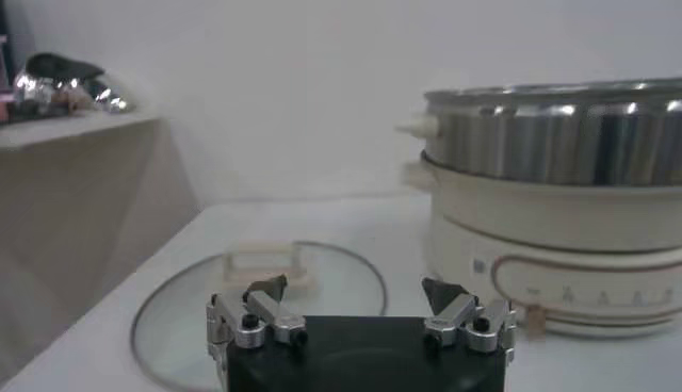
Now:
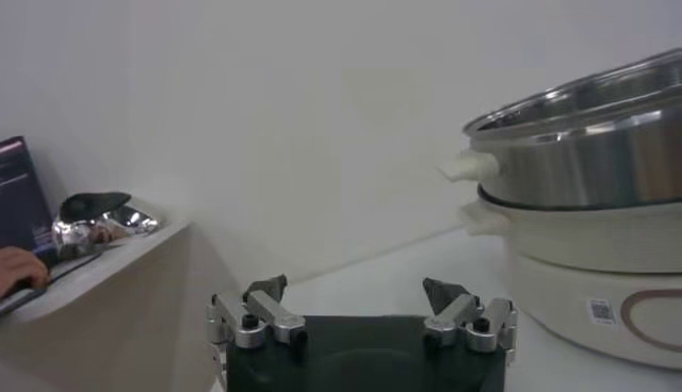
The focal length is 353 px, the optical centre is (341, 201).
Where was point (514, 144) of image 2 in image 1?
[454, 110]
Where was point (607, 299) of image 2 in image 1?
[485, 258]
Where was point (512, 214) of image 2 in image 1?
[437, 173]
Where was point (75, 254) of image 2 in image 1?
[35, 111]
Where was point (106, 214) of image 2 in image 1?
[75, 81]
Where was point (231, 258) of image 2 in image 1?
[191, 162]
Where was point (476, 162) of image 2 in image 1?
[422, 121]
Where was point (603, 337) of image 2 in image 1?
[474, 287]
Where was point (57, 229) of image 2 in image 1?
[20, 83]
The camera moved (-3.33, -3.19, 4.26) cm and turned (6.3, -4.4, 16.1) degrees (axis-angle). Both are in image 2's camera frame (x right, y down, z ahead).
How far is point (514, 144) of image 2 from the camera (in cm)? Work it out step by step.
Same point in image 1: (454, 110)
Lens distortion: small
Corrected for the turn = (454, 110) rotated by (-6.3, 4.4, -16.1) degrees = (456, 117)
Shift in x = 456 - 514 = -58 px
Pixels from centre = 456 - 341 = 115 px
Depth = (focal length * move right - pixels from centre * move ahead) / shift = (353 * (-3.33) - 115 * 4.26) / (-58) = (-1175.49 - 489.9) / (-58) = -1665.39 / (-58) = 28.7 cm
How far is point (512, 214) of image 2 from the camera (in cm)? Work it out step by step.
Same point in image 1: (437, 173)
Lens distortion: small
Corrected for the turn = (437, 173) rotated by (-6.3, 4.4, -16.1) degrees = (459, 181)
Shift in x = 459 - 512 = -53 px
Pixels from centre = 459 - 341 = 118 px
Depth = (focal length * move right - pixels from centre * move ahead) / shift = (353 * (-3.33) - 118 * 4.26) / (-53) = (-1175.49 - 502.68) / (-53) = -1678.17 / (-53) = 31.7 cm
